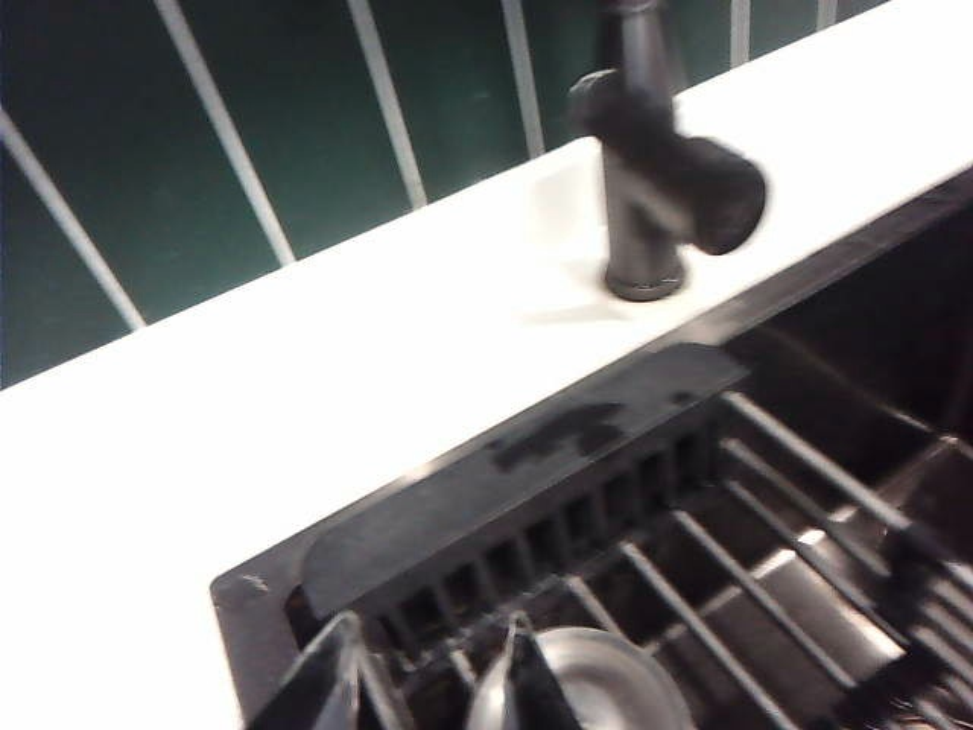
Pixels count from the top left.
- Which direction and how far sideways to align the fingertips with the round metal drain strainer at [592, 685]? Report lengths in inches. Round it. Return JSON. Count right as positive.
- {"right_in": 2}
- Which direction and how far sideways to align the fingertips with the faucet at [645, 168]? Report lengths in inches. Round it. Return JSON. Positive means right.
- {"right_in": 3}
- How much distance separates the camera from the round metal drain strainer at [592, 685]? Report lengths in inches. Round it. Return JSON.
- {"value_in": 11}
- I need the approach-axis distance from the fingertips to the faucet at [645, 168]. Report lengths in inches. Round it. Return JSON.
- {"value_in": 9}
